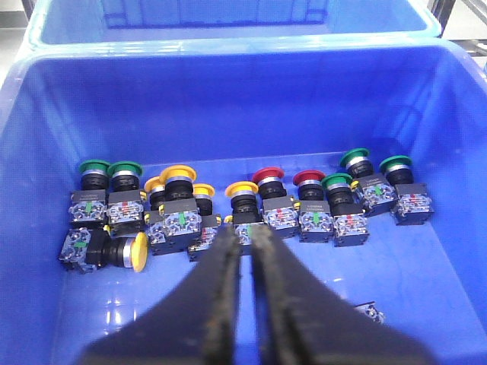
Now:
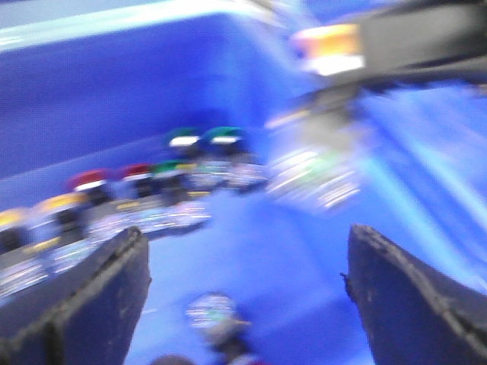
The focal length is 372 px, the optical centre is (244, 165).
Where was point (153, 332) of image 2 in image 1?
hidden
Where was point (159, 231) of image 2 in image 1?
[321, 234]
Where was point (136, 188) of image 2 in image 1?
[308, 192]
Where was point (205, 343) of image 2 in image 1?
hidden
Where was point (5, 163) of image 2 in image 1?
[206, 148]
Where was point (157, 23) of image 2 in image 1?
[367, 48]
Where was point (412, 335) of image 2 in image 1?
on the gripper
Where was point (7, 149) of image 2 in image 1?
[212, 136]
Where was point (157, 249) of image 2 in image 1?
[315, 252]
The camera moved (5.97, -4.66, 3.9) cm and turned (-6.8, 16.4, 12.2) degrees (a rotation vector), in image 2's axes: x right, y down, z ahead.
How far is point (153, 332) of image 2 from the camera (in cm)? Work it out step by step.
Match in image 1: hidden, so can't triangulate
Depth by eye ≈ 34.0 cm
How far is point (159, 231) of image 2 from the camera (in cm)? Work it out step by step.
Match in image 1: (321, 234)
Lens distortion: small
With the camera's turn undone = (321, 234) rotated by (6.8, -16.4, -12.2) degrees = (221, 182)
Disparity in x = 221 − 159 = 62 px
Pixels from centre = 221 − 244 = -23 px
Depth = (focal length × move right − pixels from centre × move ahead) / disparity = (372 × 5.97 − (-23) × 3.9) / 62 = (2220.84 − (-89.7)) / 62 = 2310.54 / 62 = 37.3 cm
